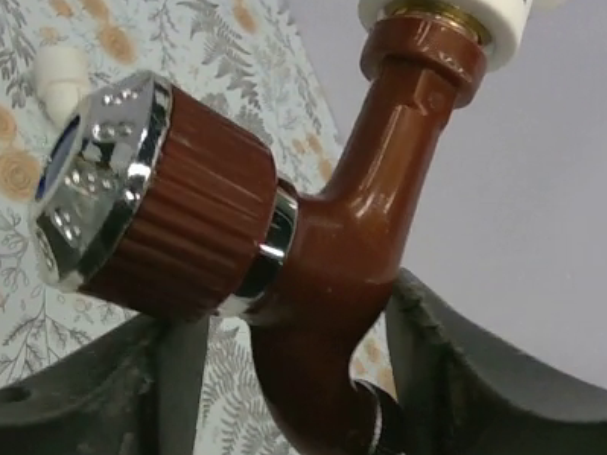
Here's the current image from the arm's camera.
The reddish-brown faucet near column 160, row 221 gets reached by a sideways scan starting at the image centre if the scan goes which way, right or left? left
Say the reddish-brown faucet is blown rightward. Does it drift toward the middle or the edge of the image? the middle
